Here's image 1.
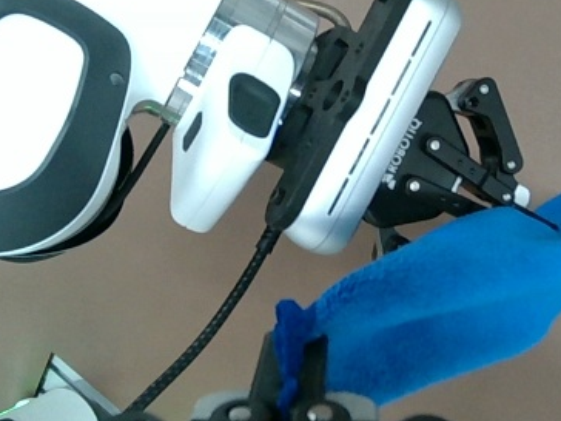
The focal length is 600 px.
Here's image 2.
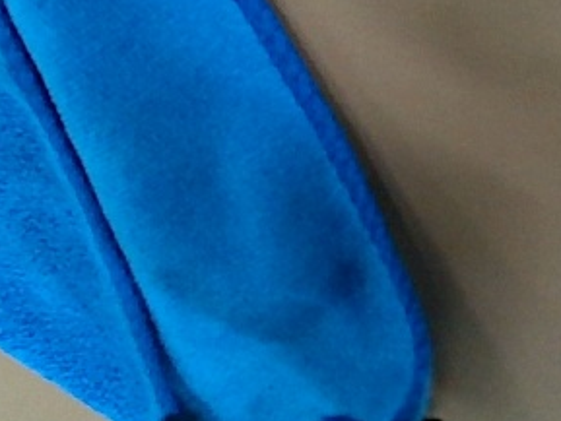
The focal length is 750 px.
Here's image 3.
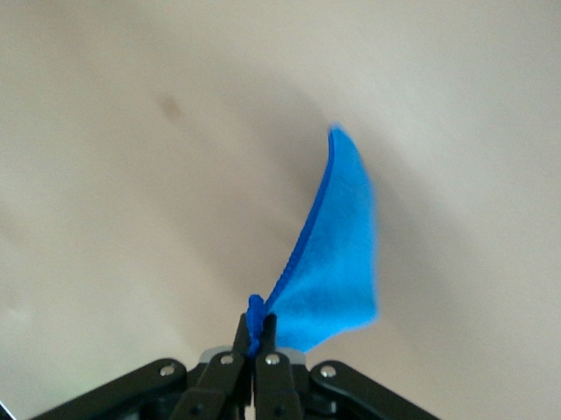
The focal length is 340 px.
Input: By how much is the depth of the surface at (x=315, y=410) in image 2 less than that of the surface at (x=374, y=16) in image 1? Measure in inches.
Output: 3.7 inches
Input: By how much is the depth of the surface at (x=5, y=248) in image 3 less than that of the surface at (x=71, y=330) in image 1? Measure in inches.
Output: 9.6 inches
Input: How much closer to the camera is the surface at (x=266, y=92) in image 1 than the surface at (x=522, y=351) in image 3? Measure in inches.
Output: 5.4 inches
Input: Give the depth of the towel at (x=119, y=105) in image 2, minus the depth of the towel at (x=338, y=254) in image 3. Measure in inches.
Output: -3.0 inches
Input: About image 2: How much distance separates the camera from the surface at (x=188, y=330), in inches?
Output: About 6.6 inches
